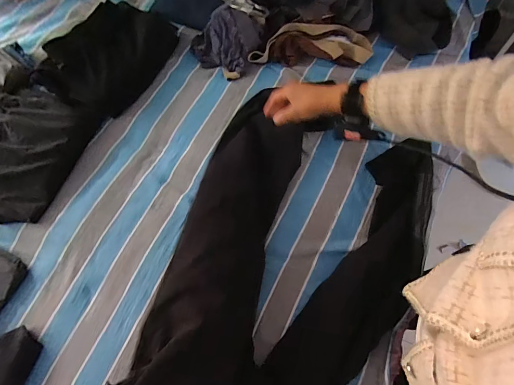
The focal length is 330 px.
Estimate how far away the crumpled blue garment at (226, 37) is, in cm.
81.6
